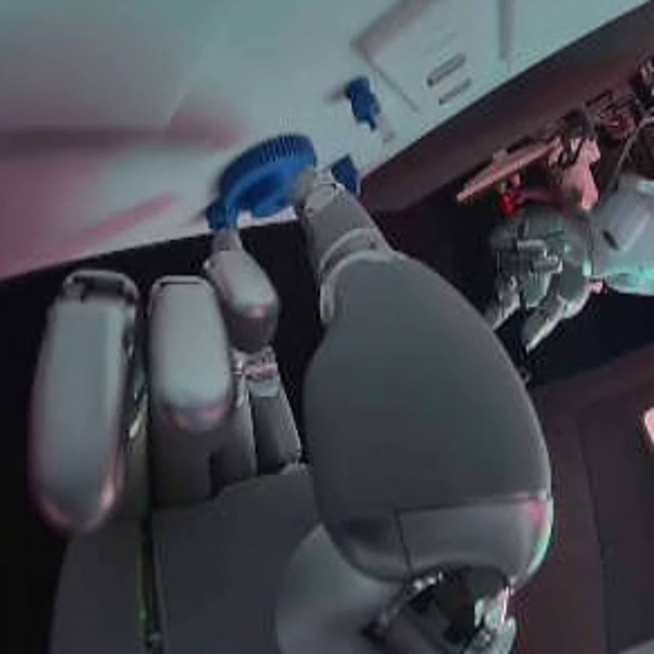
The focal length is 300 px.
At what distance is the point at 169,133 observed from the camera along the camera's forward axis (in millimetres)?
94

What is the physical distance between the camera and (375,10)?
8.2cm

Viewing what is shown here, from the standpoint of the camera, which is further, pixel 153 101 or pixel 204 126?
pixel 204 126

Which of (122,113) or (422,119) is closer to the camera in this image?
(122,113)

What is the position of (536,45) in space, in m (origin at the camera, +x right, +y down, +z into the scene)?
(0.143, -0.143, 0.136)

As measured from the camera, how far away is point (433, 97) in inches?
6.07

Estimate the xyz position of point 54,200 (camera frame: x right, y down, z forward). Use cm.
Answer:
(-10.8, -3.8, 8.4)

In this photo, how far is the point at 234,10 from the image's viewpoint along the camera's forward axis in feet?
0.179

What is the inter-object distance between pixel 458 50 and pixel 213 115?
0.118m

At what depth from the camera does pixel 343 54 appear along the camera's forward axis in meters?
0.101

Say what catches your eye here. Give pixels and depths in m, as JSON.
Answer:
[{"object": "gear", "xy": [260, 175], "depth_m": 0.143}]

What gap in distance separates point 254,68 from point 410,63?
73 mm

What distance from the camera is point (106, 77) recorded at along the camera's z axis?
0.053 meters

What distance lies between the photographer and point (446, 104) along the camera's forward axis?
0.173 meters

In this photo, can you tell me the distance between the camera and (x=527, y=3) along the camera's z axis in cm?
8.9

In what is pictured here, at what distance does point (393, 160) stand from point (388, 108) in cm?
11.2

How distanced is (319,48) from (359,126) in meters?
0.086

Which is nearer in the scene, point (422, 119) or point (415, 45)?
point (415, 45)
